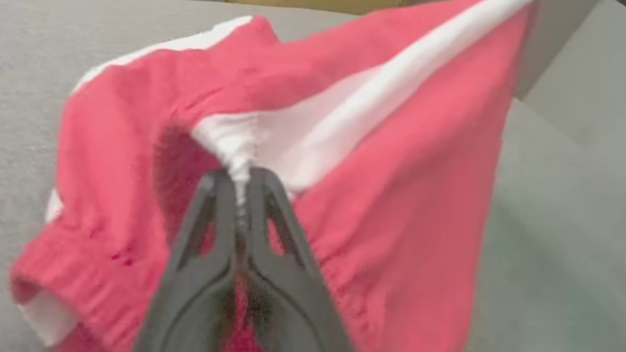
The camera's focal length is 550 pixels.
Calculate the distance from the spot at pixel <74, 9> to the garment near <305, 158>.
About 29.5 cm apart.
Report the depth value at the spot at pixel <599, 276>.
38.9 cm or so.
Find the distance between the spot at pixel <137, 215> and the camera.
Somewhere near 15.7 cm.
